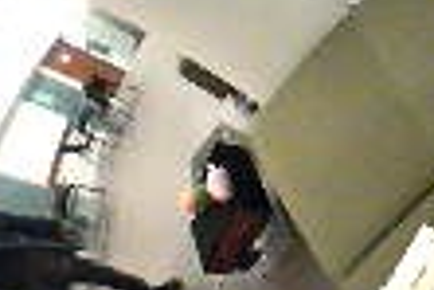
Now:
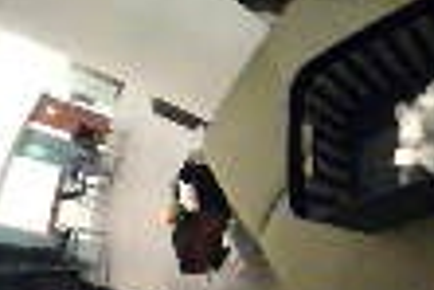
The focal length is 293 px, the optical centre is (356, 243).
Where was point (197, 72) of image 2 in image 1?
[250, 42]
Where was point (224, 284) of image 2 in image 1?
[247, 284]
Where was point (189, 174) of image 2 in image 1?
[221, 156]
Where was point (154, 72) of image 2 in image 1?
[198, 32]
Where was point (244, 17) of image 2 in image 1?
out of view
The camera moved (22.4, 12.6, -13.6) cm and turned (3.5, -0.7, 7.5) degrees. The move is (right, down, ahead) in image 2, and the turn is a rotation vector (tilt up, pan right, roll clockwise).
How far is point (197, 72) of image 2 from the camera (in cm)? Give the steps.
In image 1: (250, 42)
Lens distortion: too large to triangulate
Depth ~ 100.1 cm
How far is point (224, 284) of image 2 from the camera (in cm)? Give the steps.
In image 1: (247, 284)
Lens distortion: too large to triangulate
Depth ~ 147.6 cm
